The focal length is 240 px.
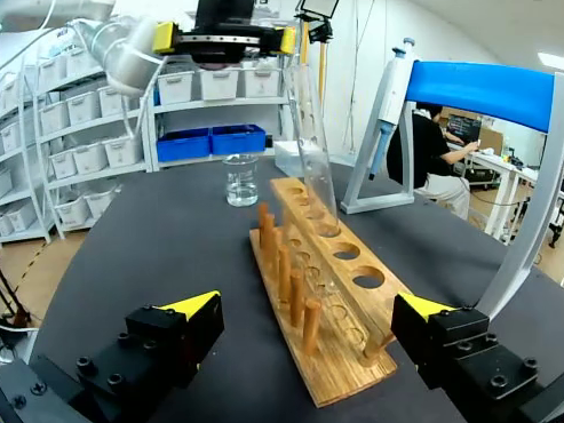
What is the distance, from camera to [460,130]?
160.6cm

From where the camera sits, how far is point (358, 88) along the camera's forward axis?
2351mm

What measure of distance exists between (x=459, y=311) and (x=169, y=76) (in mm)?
1935

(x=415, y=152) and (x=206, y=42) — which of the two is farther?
(x=415, y=152)

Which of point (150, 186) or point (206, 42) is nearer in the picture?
point (206, 42)

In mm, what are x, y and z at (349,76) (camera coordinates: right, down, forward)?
(698, -1484, 2260)

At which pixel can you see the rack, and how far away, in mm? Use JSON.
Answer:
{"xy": [322, 288], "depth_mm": 227}

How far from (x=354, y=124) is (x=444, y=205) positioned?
4.820 feet

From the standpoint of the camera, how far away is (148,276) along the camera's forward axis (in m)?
0.262

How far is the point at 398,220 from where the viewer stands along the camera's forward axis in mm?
379

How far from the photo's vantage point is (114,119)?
1416mm

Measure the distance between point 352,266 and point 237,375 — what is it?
127 mm

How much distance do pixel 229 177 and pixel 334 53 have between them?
242.6 centimetres

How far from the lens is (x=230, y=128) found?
214.4 centimetres

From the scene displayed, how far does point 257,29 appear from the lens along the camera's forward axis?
21.1cm

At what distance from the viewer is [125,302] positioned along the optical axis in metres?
0.218

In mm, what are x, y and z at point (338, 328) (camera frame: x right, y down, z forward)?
(45, 99, 183)

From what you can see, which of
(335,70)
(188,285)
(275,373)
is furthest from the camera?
(335,70)
